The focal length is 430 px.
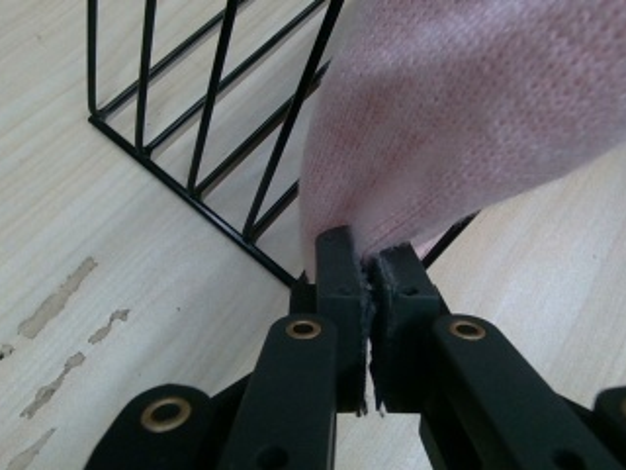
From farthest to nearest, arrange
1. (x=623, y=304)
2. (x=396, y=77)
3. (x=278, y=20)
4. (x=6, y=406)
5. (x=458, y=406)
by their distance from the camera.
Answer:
(x=278, y=20)
(x=623, y=304)
(x=6, y=406)
(x=396, y=77)
(x=458, y=406)

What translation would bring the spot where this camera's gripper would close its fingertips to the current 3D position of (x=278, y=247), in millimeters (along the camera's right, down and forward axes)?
(-27, -2, 80)

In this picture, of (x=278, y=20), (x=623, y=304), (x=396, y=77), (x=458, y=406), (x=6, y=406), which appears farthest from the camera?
(x=278, y=20)

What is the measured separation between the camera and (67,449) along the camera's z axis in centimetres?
16.1

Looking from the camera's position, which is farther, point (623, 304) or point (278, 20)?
point (278, 20)

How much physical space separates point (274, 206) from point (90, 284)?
0.281ft

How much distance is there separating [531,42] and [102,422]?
18.4cm

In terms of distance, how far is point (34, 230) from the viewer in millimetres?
189

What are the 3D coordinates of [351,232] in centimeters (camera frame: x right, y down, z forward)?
(1.0, -0.1, 10.8)

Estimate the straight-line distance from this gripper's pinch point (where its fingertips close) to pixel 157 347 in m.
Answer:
0.106

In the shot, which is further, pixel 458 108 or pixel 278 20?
pixel 278 20

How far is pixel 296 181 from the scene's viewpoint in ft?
0.662

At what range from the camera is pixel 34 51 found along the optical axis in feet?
0.727

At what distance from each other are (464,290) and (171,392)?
0.159m

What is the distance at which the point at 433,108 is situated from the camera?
80mm

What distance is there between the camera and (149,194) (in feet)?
0.649

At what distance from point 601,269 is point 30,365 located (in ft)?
0.838

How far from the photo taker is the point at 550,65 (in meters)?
0.066

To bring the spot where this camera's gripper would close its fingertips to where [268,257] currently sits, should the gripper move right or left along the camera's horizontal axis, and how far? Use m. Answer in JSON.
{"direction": "left", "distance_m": 0.031}

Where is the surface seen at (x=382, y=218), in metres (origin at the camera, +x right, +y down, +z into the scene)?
(0.016, -0.004, 0.096)

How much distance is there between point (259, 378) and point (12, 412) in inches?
6.19

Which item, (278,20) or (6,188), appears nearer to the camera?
(6,188)

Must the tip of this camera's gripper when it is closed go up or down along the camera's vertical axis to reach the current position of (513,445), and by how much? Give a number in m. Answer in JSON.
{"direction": "down", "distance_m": 0.016}

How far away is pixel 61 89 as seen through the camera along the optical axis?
0.215 meters

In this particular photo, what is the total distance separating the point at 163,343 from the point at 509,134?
0.154 m

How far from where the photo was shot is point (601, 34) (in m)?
0.060

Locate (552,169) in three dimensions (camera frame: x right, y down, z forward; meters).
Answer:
(0.043, -0.012, 0.075)
